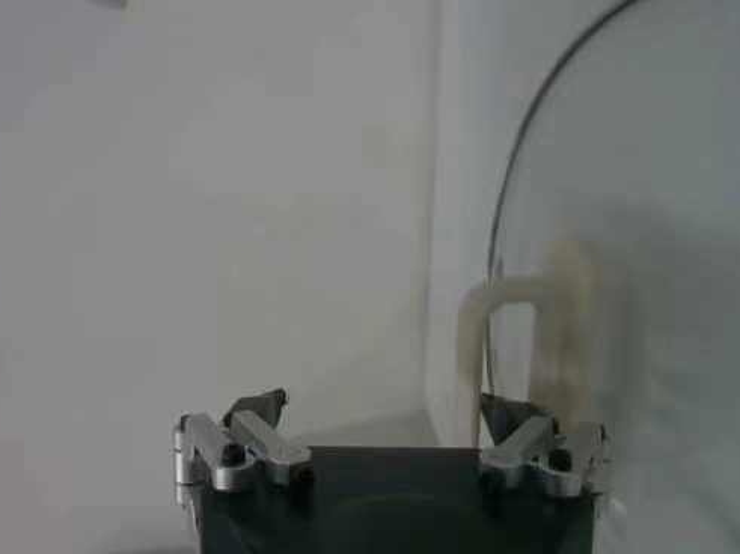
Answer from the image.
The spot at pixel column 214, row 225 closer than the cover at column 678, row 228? No.
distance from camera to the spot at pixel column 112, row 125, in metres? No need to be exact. 0.44 metres.
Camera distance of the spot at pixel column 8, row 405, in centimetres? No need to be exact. 53 centimetres.
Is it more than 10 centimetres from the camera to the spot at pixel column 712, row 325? Yes.
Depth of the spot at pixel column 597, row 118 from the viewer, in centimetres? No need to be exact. 21 centimetres.
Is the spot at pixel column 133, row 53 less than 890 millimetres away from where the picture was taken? Yes.
